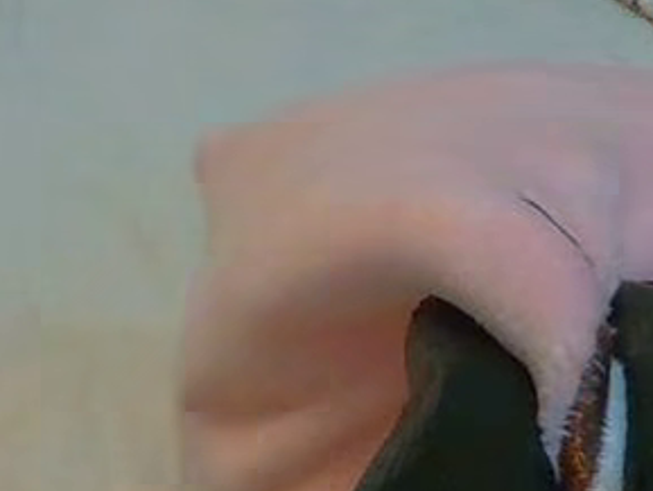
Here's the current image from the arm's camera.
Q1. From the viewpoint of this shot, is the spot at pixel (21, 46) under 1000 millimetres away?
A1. yes

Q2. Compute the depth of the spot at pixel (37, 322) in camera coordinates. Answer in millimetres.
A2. ~470 millimetres

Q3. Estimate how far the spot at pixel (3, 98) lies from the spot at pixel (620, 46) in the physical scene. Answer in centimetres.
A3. ~49.2 centimetres

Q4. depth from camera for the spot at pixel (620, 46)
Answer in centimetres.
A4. ~78.3 centimetres

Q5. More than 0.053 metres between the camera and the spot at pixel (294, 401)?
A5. yes

